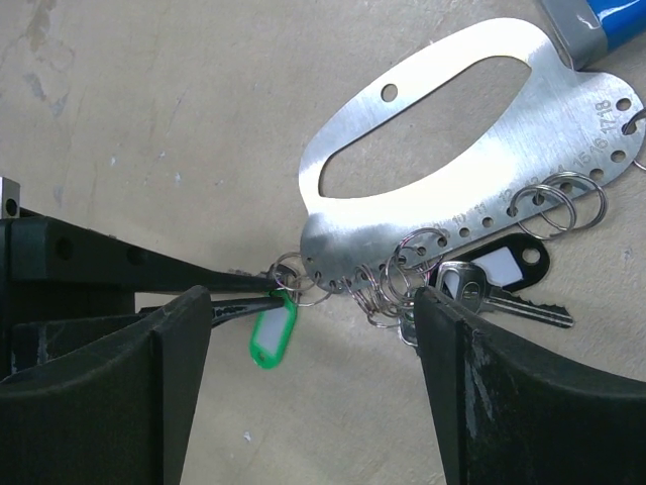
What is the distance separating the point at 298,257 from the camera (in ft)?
0.754

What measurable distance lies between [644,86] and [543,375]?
126mm

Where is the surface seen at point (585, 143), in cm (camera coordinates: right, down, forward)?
(9.4, -3.5, 15.7)

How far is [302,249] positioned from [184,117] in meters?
0.116

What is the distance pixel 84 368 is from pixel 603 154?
169mm

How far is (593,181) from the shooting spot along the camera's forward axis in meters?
0.152

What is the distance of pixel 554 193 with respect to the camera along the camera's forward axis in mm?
160

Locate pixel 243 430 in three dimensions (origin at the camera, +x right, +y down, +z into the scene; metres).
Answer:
(-0.048, 0.114, 0.262)

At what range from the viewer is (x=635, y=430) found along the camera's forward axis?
4.9cm

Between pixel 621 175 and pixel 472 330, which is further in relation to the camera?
pixel 621 175

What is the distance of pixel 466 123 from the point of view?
7.06 inches

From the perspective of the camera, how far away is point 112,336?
98mm

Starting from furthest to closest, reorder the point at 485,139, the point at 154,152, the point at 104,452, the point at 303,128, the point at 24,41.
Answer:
1. the point at 24,41
2. the point at 154,152
3. the point at 303,128
4. the point at 485,139
5. the point at 104,452

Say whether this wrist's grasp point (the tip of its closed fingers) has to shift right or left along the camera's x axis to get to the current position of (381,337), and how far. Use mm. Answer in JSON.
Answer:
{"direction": "right", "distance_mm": 31}

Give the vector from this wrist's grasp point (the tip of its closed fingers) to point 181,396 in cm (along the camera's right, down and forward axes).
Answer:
(-3.4, 2.3, -3.6)

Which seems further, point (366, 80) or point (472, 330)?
point (366, 80)

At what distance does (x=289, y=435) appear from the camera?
9.56 inches

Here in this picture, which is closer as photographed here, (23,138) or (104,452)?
(104,452)

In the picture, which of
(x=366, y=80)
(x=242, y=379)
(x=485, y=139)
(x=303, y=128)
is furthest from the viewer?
(x=242, y=379)

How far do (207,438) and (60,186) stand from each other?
234 millimetres

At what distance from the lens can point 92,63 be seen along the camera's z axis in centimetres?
31.6

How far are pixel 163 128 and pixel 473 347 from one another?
24.7 centimetres

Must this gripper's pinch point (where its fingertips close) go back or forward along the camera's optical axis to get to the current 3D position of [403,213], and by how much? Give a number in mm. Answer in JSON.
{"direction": "forward", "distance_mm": 47}

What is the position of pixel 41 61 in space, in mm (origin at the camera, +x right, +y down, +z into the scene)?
(-229, -147, 352)

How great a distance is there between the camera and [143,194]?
0.968ft

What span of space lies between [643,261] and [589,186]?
1.22 inches

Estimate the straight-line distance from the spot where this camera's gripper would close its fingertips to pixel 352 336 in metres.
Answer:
0.075
